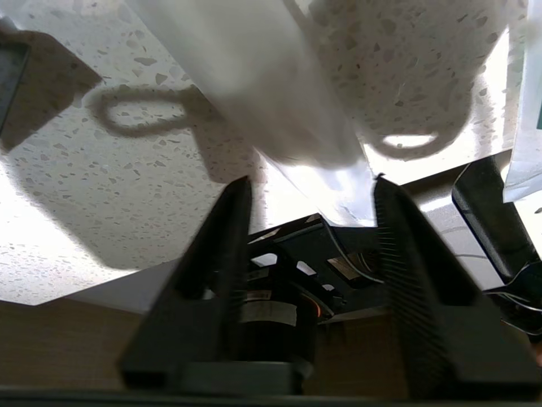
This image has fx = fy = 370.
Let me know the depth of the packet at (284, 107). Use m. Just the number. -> 0.111
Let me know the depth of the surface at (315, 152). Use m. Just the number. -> 0.128
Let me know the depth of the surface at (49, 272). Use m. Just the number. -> 0.279
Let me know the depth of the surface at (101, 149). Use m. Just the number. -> 0.146
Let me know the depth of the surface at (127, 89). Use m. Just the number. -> 0.119
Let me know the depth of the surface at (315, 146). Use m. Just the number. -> 0.125
